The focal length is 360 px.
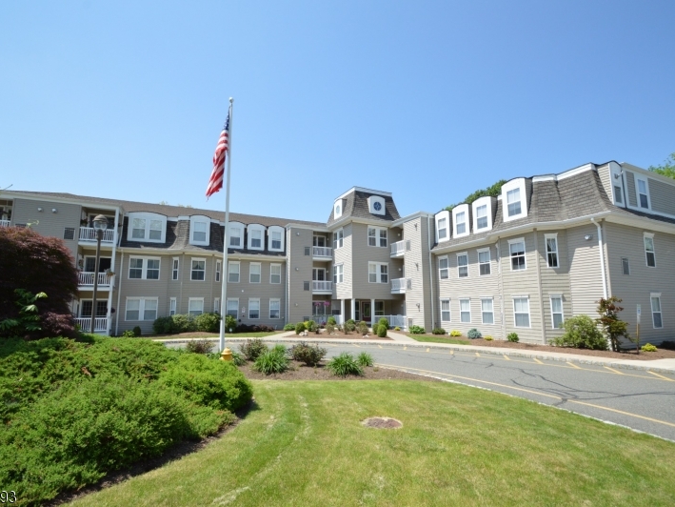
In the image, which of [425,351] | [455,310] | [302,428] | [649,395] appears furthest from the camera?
[455,310]

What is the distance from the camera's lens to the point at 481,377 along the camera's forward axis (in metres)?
11.4

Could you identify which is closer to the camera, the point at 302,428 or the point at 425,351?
the point at 302,428

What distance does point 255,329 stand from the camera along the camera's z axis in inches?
1120

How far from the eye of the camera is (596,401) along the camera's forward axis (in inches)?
342

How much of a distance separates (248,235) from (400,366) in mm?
22073

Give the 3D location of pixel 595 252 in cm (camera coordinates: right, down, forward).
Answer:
(1330, -6, 1850)

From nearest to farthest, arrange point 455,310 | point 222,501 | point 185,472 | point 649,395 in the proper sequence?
point 222,501 < point 185,472 < point 649,395 < point 455,310

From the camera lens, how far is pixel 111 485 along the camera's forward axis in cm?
411

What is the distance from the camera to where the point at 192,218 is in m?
29.6

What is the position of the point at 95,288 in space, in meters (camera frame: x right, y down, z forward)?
(-10.22, 1.48, 14.88)

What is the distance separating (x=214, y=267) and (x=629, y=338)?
2699 centimetres

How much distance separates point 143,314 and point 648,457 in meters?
29.0

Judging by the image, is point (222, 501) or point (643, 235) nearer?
point (222, 501)

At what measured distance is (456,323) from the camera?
25464mm

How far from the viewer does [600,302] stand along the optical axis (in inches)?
675

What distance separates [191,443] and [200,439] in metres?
0.16

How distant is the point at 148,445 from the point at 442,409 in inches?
205

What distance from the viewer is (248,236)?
3200 centimetres

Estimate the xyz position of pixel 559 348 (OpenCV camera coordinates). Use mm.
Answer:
(11348, 4863, 18328)

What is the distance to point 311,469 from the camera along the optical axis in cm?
453

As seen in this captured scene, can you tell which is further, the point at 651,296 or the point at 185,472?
the point at 651,296

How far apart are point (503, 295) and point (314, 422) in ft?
62.0
